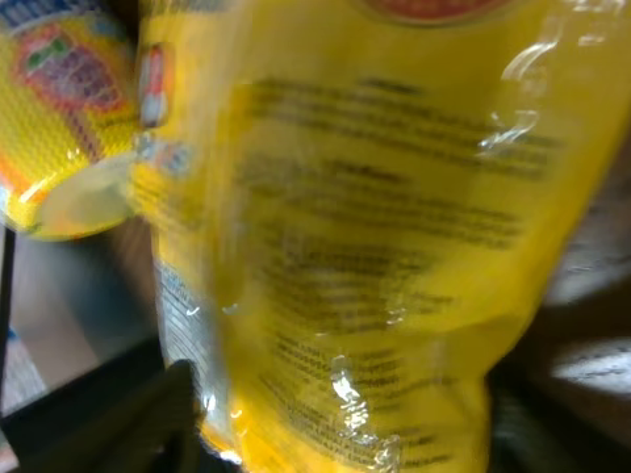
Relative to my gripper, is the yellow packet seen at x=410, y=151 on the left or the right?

Right

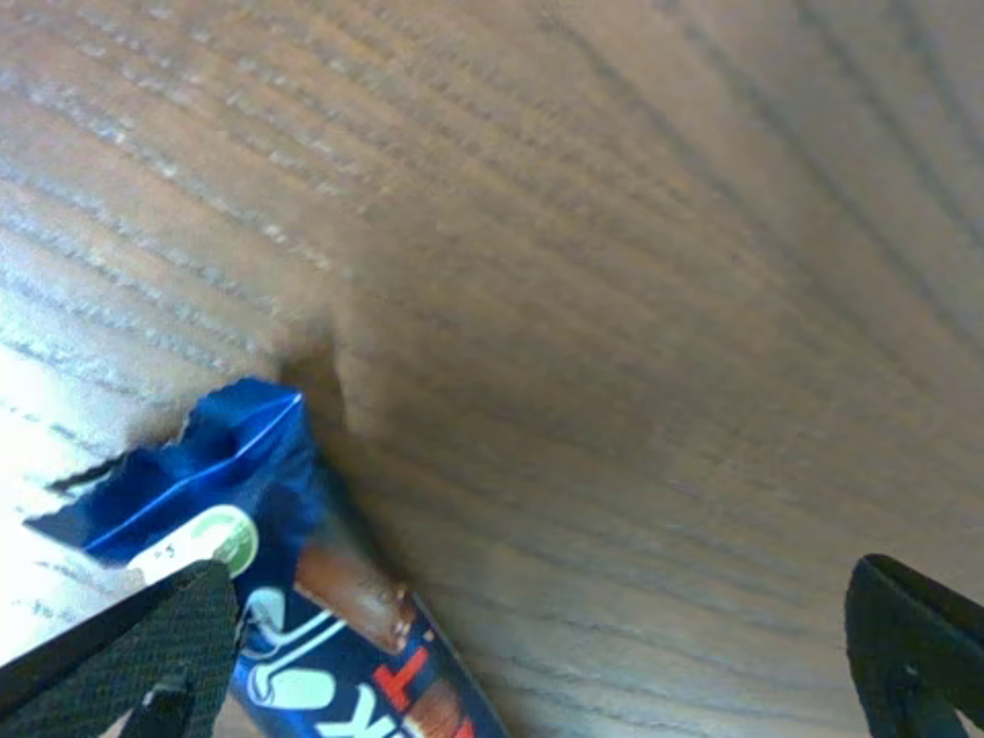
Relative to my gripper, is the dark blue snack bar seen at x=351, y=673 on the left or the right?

Left

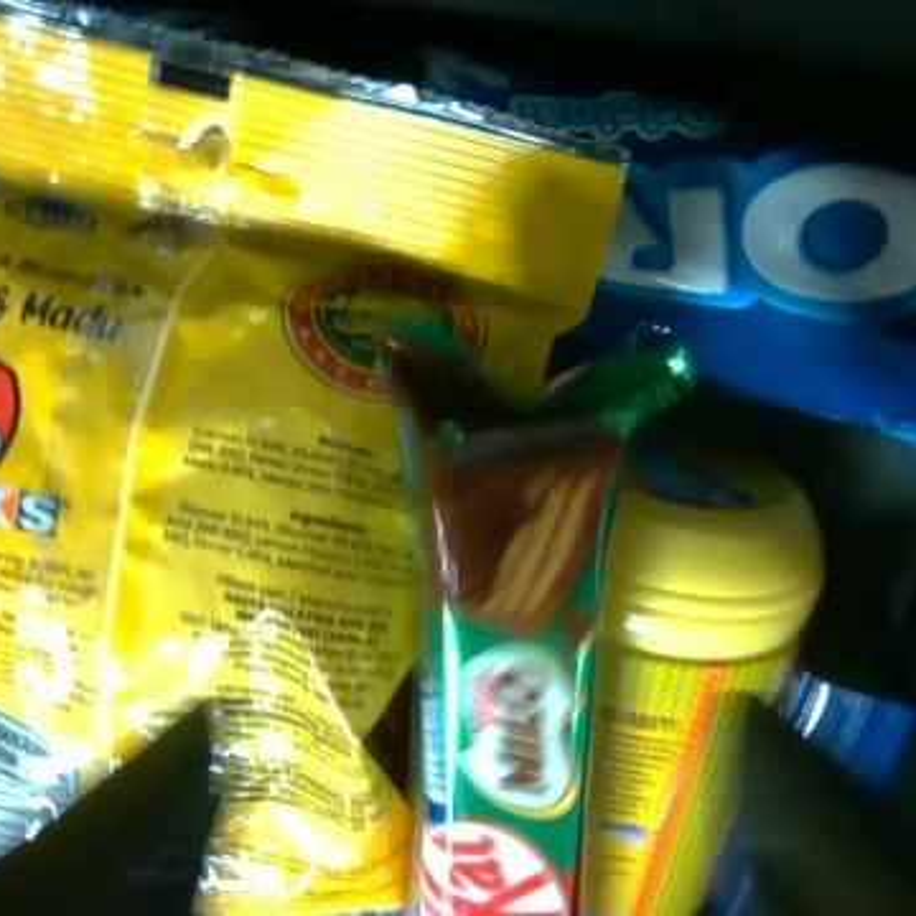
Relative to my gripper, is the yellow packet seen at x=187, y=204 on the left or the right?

Left

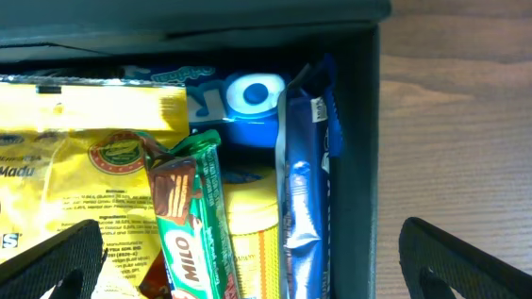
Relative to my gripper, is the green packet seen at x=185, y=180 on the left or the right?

Left

